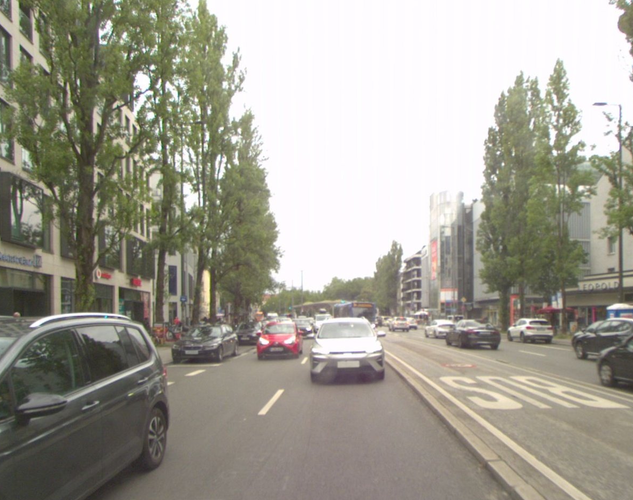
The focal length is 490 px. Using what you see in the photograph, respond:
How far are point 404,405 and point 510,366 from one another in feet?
23.0

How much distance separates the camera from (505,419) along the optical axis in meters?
6.83

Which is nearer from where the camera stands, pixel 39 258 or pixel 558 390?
pixel 558 390

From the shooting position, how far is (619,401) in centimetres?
815

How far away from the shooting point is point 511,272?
148 feet

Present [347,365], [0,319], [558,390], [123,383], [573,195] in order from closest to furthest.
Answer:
[123,383] → [558,390] → [347,365] → [0,319] → [573,195]

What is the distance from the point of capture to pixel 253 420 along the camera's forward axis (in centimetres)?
794

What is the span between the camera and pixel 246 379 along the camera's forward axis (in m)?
13.2

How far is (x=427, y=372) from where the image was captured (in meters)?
12.8

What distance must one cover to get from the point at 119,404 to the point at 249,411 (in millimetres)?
4697

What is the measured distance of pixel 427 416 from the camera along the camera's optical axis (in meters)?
7.50

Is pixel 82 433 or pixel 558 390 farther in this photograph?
pixel 558 390

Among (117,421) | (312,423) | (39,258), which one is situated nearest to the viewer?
(117,421)

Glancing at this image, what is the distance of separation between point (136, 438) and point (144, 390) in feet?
1.99

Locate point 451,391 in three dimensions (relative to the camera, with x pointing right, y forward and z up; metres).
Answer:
(2.79, 9.47, -2.88)

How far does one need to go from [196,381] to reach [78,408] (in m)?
9.84

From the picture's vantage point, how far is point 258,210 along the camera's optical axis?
35360 millimetres

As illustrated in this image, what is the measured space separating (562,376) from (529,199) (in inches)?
1407

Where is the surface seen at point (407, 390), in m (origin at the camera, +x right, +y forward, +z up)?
(2.01, 10.08, -3.04)

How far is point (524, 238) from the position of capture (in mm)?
43452

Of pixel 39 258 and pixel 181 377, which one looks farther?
pixel 39 258

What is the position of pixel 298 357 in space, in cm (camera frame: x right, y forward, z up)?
(-61, 1861, -421)

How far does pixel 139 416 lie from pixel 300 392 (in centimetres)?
643
